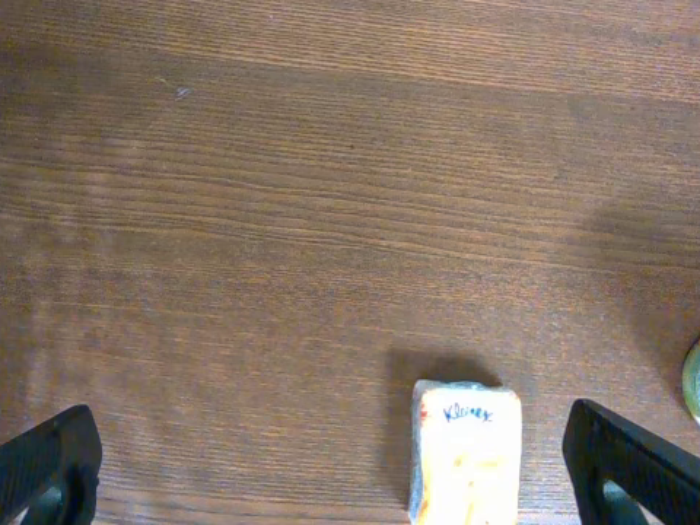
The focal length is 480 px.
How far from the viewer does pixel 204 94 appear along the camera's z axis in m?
0.276

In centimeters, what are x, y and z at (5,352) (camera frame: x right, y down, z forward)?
(-19.4, 5.1, 25.8)

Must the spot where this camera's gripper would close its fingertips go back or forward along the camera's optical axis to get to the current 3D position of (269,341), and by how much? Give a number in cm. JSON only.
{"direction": "forward", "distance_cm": 16.9}

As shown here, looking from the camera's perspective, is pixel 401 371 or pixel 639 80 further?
pixel 639 80

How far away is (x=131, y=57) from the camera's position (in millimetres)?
277

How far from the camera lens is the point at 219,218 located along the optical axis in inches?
10.61

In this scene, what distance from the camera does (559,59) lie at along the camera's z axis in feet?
0.939

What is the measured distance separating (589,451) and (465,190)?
205mm

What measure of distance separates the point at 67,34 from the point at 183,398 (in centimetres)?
22.7

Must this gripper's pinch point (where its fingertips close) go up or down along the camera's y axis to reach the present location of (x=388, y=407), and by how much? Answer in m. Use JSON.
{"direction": "down", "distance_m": 0.047}

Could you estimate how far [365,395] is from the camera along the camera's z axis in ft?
0.865

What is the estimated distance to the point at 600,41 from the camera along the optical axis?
0.288 meters

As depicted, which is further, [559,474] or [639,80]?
[639,80]

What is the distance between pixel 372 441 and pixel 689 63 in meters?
0.292

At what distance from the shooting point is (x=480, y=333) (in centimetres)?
26.9

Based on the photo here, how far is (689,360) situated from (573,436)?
227 millimetres

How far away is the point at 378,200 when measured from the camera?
27.4 centimetres

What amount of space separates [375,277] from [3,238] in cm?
21.5

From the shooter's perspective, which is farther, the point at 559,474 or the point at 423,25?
the point at 423,25

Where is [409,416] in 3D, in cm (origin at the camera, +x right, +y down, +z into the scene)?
(3.2, 8.5, 26.4)

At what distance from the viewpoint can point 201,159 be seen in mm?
272

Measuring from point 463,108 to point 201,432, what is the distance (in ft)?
0.781

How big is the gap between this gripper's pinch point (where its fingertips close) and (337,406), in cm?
17.4

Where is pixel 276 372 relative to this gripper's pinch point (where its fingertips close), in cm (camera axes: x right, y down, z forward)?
(-3.7, 2.8, 16.8)

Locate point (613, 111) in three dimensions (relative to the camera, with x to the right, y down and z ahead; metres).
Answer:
(0.156, -0.090, 0.284)
